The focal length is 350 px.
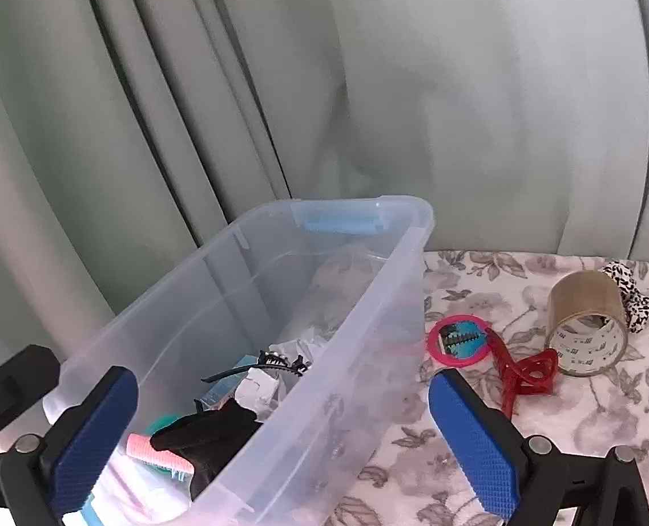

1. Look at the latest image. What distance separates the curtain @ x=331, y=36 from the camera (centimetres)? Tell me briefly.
Its depth is about 33.7 cm.
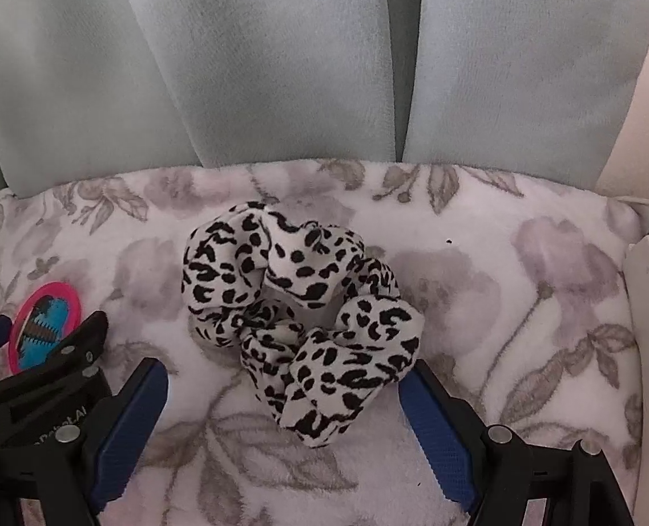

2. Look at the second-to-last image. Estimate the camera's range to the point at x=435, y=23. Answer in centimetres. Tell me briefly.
28.0 cm.
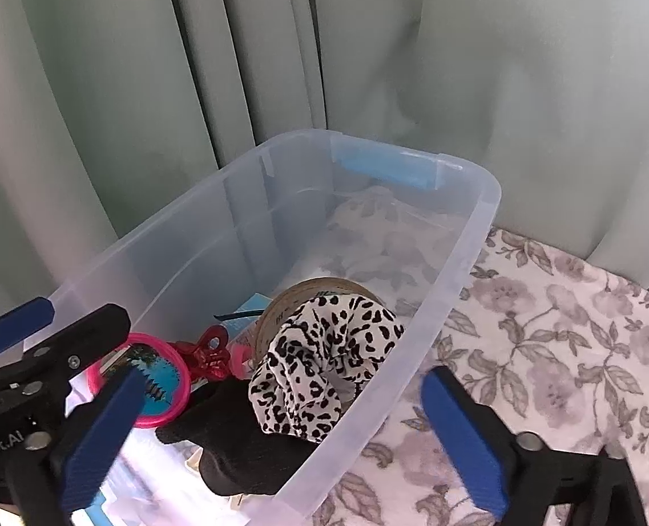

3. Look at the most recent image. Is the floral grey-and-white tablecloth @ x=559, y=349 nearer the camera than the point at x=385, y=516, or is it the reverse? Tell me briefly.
Closer: the point at x=385, y=516
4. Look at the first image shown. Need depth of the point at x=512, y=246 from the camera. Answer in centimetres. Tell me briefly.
It's roughly 41.2 cm from the lens.
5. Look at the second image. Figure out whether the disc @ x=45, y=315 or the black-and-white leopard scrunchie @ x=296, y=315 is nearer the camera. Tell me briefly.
Looks like the black-and-white leopard scrunchie.
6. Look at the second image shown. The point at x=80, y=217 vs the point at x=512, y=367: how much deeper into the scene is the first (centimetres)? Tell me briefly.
by 9.5 cm
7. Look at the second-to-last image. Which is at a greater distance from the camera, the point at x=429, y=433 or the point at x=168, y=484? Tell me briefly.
It's the point at x=168, y=484.
